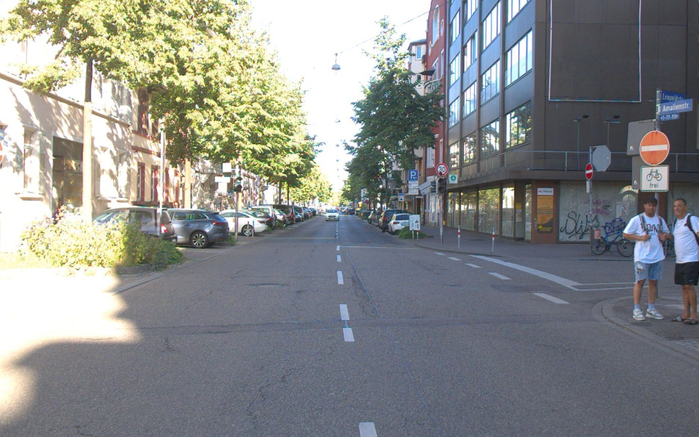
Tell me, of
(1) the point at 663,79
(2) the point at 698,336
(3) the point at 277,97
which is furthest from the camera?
(3) the point at 277,97

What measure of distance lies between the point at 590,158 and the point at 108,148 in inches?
875

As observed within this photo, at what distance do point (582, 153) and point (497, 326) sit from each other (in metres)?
22.3

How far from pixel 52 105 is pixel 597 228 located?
21082 millimetres

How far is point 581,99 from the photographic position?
29243 mm

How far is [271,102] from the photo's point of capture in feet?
141

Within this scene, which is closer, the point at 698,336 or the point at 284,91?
the point at 698,336

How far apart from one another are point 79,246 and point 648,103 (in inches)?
967

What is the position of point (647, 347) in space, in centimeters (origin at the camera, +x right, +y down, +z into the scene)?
(350, 145, 782)

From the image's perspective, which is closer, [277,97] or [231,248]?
[231,248]

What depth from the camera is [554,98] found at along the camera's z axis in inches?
1151

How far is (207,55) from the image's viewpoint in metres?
27.0

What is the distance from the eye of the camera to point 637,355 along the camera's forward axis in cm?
740

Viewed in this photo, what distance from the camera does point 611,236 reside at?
24155mm

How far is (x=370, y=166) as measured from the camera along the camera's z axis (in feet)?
206

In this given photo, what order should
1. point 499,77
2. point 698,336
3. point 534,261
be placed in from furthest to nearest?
point 499,77
point 534,261
point 698,336

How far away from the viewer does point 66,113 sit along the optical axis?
1077 inches

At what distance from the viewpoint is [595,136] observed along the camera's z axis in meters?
29.3

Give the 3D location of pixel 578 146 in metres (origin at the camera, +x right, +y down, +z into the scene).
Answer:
(10.10, -3.04, 29.29)

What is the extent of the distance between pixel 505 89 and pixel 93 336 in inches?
1203

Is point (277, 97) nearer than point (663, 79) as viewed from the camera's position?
No

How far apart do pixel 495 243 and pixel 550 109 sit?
6.10 m

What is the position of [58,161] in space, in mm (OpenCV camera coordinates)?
(-12490, -2331, 28731)
